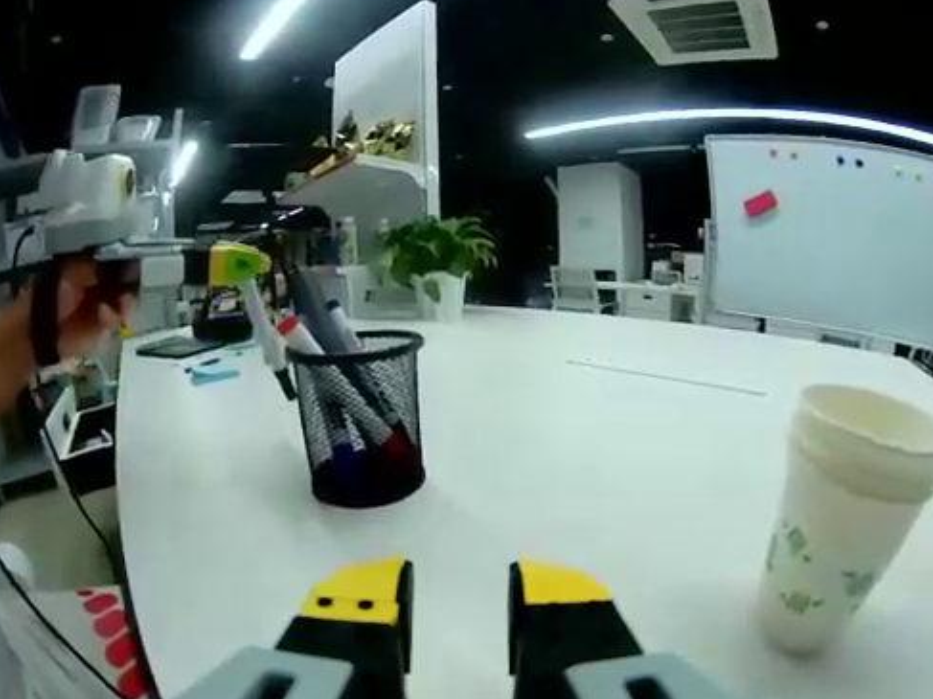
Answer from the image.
distance from camera to the potted plant at column 432, row 253 - 1047 mm
measured depth of the pen holder - 225 mm
width of the pen holder in scene - 73 mm
3D dist the potted plant at column 432, row 253 to the pen holder at column 359, row 414 - 887 mm
